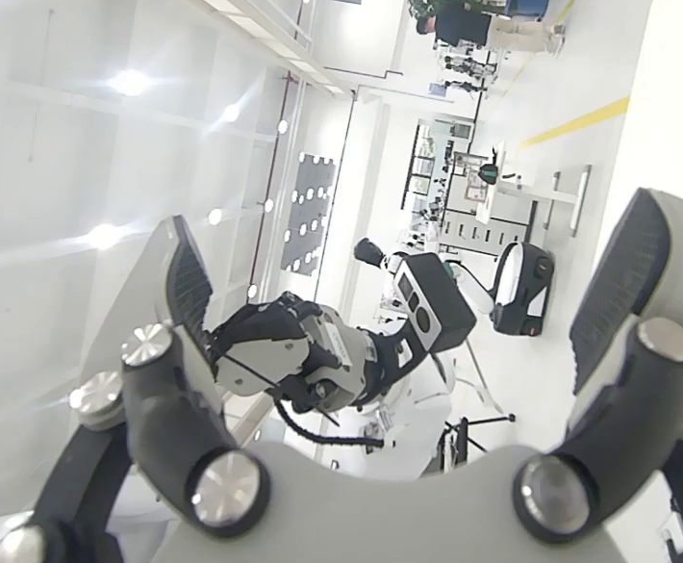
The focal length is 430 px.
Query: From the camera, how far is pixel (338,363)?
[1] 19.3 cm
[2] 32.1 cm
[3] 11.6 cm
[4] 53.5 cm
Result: 2
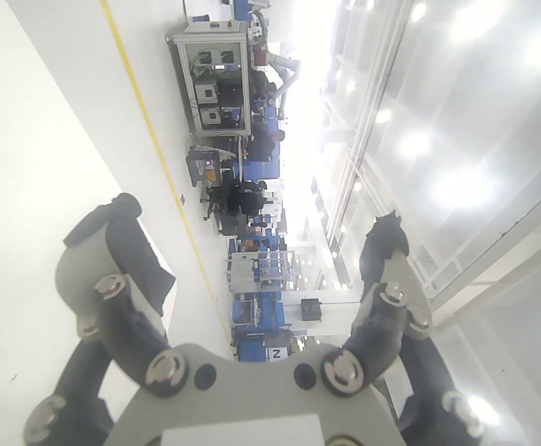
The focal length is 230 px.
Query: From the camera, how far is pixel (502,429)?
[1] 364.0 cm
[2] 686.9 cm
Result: 1
